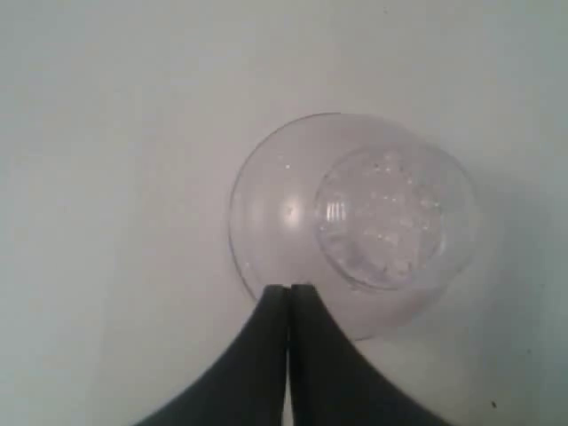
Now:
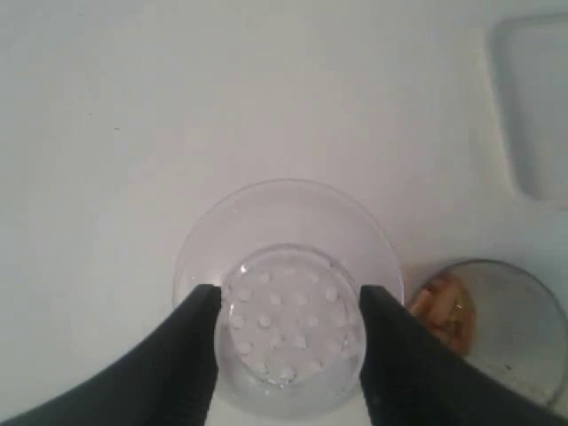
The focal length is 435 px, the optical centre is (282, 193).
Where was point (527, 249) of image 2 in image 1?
out of view
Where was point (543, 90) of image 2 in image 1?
out of view
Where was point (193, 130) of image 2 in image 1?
[145, 78]
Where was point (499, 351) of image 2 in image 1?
out of view
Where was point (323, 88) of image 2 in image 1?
[413, 64]
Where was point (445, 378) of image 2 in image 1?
on the gripper
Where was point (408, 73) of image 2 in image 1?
[554, 78]
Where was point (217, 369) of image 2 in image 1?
on the gripper
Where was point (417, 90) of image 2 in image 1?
[564, 111]
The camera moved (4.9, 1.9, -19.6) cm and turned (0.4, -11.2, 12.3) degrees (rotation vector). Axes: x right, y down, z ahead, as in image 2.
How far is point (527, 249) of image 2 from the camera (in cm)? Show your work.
Same point in image 1: out of view, so can't triangulate
Depth by eye ≈ 36.3 cm
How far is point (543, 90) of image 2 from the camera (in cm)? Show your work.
Same point in image 1: out of view, so can't triangulate
Depth by eye ≈ 38.5 cm
